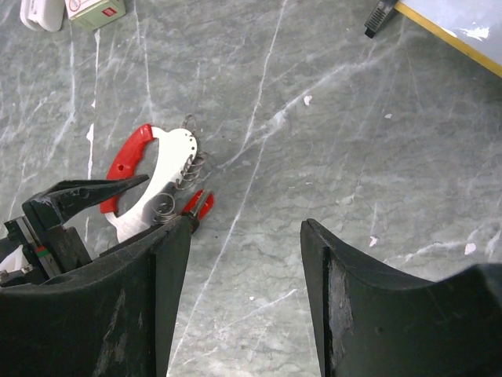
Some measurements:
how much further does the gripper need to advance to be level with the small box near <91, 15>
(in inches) The small box near <91, 15> lies ahead of the gripper tips, along the gripper axis, by 11 in.
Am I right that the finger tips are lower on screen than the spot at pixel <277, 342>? No.
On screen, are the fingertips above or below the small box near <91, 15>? In the picture, the fingertips are below the small box near <91, 15>.
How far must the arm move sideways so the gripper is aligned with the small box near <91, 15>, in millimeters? Centering the tool tip on the small box near <91, 15> calls for a sideways translation of 187 mm left.
